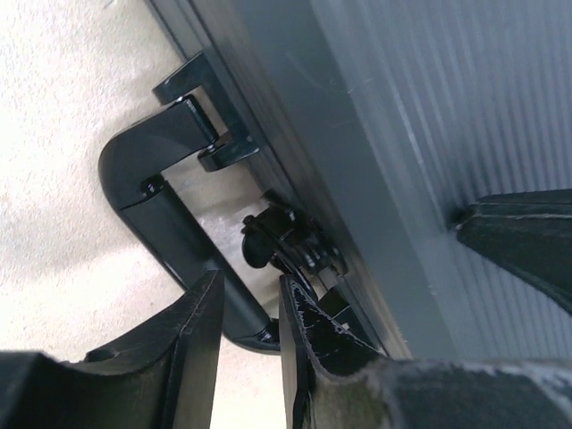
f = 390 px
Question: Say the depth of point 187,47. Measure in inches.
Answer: Around 5.0 inches

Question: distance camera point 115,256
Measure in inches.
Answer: Around 6.8 inches

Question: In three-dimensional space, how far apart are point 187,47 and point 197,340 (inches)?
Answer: Around 3.7 inches

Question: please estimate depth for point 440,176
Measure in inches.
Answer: Around 4.2 inches

